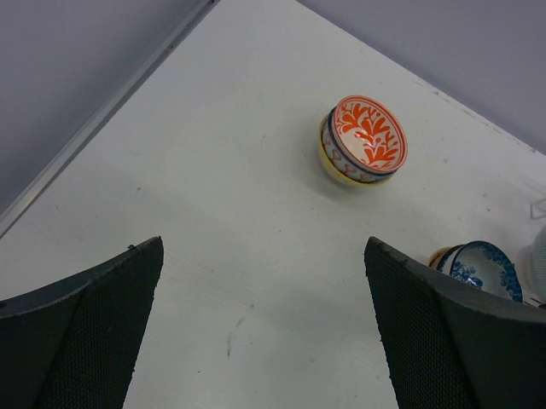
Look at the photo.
Check whether the distance from the camera to point (55,392) exceeds 20 centimeters. Answer yes or no.
=> no
Check whether the distance from the camera to point (322,249) exceeds 20 centimeters. Answer yes or no.
=> yes
Check whether the distance from the camera to point (20,120) exceeds 22 centimeters. Answer yes or no.
=> yes
Check whether the distance from the camera to point (133,25) exceeds 30 centimeters. Answer yes or no.
=> yes
Check whether the distance from the camera to point (318,58) exceeds 80 centimeters. Answer yes or no.
=> no
Check whether the distance from the camera to point (320,93) exceeds 30 centimeters. Answer yes or no.
=> yes
how far away is point (308,260) from the camera in this shot
Use cm.
=> 42.6 centimeters
